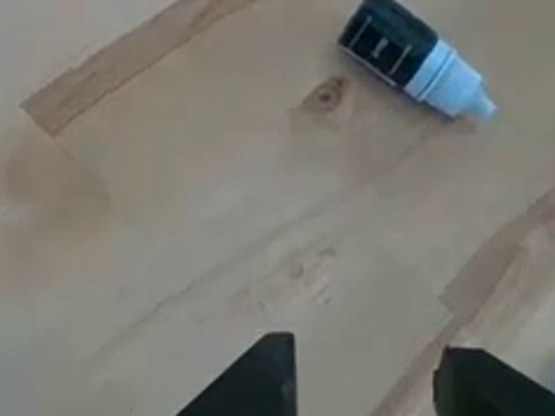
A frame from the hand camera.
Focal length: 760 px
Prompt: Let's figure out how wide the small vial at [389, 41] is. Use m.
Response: 0.017

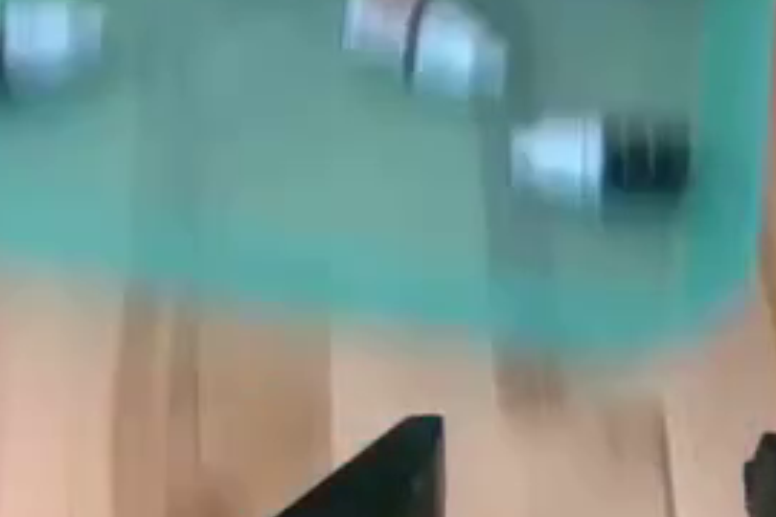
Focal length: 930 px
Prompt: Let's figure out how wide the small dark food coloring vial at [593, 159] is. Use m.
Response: 0.028

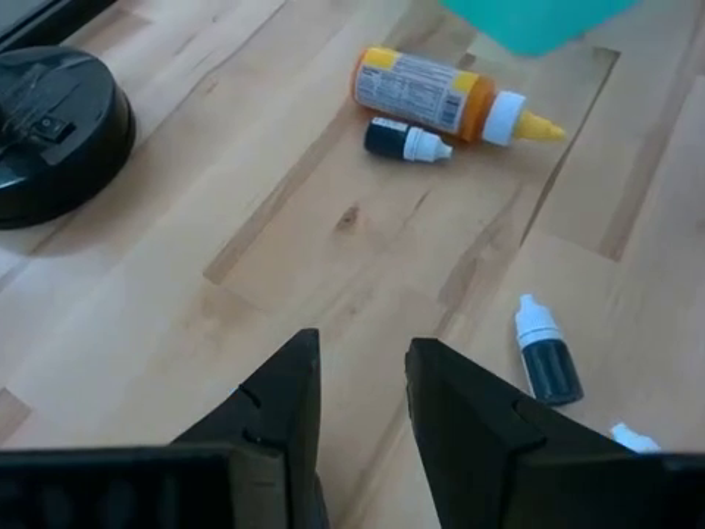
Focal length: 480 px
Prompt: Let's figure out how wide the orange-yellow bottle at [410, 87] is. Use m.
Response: 0.034

